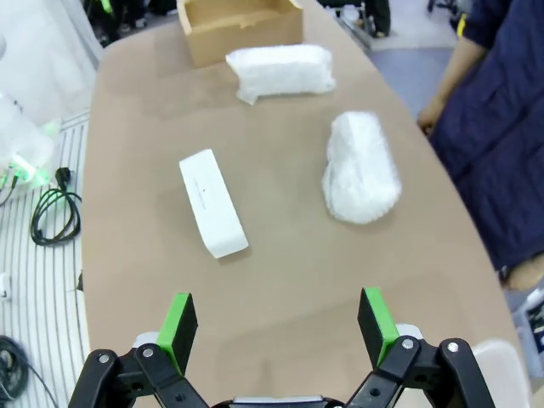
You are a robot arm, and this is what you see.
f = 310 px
<question>Tell me how wide the bare clock is. I need it in centimetres. Return JSON.</question>
<answer>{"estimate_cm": 4.7}</answer>
<question>What's the biggest dimension of the bare clock in centimetres? Return JSON.</question>
<answer>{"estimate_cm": 13.8}</answer>
<question>What depth does the camera see the wrapped clocks at in centimetres? Return JSON.</question>
<answer>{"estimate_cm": 48.2}</answer>
